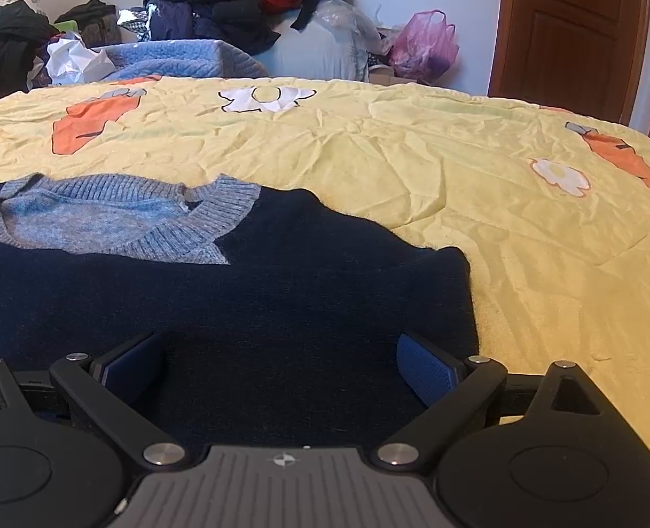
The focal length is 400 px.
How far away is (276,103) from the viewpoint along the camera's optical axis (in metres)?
0.374

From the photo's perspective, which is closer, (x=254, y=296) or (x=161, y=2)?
(x=254, y=296)

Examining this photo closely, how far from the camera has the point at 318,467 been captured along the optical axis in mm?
56

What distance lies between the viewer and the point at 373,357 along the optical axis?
5.72 inches

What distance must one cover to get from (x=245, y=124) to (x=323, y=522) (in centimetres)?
32.4

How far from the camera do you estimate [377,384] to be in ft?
0.422

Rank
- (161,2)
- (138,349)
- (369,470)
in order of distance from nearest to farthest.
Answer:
(369,470) < (138,349) < (161,2)

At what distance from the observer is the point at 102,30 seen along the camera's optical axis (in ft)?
5.766

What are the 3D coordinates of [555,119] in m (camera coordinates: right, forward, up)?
(0.288, 0.405, 0.170)

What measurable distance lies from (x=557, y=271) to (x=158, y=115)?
359 mm

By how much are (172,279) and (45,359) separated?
0.214ft

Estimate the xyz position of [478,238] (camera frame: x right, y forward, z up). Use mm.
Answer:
(87, 214, 13)

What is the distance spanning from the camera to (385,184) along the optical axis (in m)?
0.257

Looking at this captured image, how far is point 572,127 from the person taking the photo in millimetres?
393

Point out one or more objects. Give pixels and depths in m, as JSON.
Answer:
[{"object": "ribbed grey-blue V-neck collar", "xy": [186, 229], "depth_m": 0.198}, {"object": "folded sweater", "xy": [159, 304], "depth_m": 0.152}, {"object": "pink plastic bag", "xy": [426, 41], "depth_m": 1.540}, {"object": "yellow bedspread", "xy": [394, 155], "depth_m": 0.290}]

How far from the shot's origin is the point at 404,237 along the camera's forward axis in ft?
0.706

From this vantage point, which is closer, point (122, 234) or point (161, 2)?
point (122, 234)

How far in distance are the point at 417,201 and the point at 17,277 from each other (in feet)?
0.756
